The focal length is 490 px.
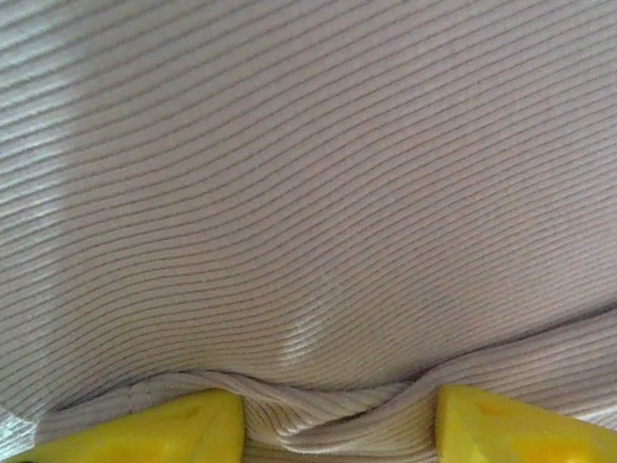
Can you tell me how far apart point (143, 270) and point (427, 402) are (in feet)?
0.18

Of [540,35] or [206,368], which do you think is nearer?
[540,35]

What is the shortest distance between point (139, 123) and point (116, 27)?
0.038ft

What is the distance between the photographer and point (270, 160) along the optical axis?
0.07 metres

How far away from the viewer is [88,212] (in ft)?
0.23

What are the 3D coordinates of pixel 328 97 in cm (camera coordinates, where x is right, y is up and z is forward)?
(0.3, 1.8, 6.4)

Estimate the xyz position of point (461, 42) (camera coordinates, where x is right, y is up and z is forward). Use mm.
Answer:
(20, 25, 62)

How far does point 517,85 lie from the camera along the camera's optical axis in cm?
6.6

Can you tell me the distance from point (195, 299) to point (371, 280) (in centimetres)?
2.9

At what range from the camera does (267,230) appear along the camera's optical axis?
74 millimetres

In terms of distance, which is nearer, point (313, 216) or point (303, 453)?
point (313, 216)

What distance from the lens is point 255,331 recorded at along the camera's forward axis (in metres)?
0.08

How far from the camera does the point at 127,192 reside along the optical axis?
6.8 cm

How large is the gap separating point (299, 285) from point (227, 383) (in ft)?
0.08

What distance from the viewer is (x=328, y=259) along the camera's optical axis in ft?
0.26

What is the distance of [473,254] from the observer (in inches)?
3.18

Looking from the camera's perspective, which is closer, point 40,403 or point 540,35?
point 540,35

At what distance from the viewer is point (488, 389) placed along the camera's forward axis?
0.297 ft

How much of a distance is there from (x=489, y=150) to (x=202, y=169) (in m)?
0.04

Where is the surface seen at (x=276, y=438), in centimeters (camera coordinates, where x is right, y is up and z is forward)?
(-0.6, -3.8, 9.0)

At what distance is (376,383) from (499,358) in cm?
2.4
